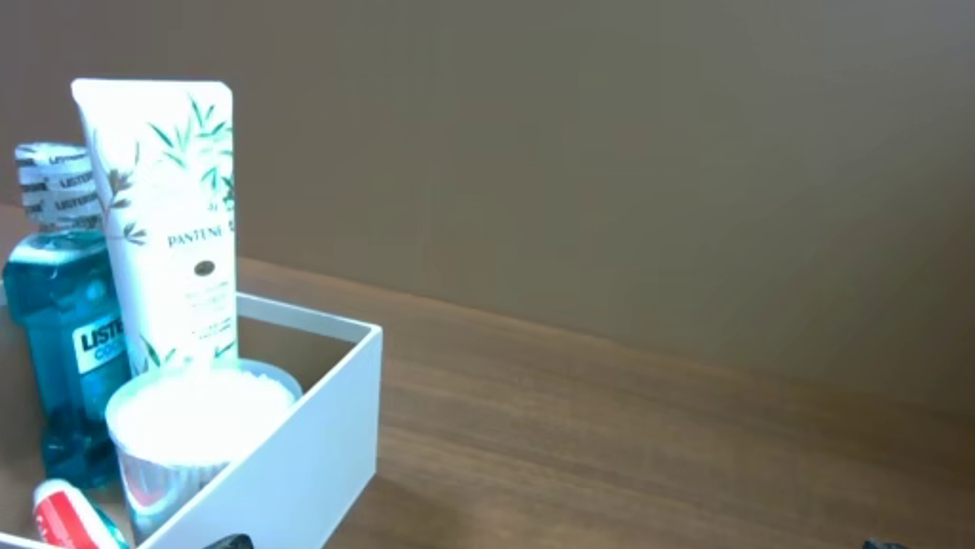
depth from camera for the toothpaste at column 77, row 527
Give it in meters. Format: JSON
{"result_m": 0.275}
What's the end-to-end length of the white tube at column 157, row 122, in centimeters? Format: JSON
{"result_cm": 13.2}
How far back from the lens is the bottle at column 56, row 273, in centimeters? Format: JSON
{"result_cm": 27.3}
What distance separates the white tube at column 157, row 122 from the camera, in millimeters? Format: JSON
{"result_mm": 269}
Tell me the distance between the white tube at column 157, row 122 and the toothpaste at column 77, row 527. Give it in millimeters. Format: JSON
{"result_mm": 184}
